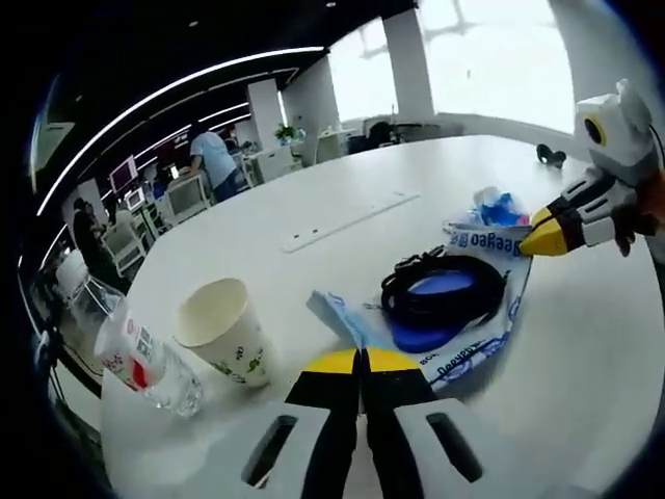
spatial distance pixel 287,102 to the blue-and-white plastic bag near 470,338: 731.7 cm
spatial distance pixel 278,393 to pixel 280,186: 67.2 cm
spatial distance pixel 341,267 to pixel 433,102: 283.1 cm
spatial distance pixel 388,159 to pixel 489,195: 53.2 cm
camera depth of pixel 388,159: 75.0 cm
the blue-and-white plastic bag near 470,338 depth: 13.9 cm
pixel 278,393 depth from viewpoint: 15.1 cm
